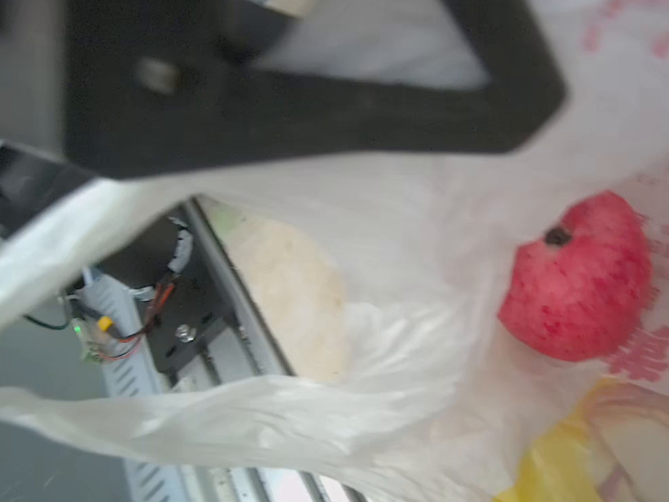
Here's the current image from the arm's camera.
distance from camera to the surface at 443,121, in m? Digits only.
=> 0.079
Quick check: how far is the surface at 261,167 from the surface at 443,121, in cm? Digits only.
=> 3.8
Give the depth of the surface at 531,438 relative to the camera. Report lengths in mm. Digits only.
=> 200
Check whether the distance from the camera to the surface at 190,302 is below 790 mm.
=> Yes
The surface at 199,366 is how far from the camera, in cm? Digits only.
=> 32.4
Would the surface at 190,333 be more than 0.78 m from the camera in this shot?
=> No
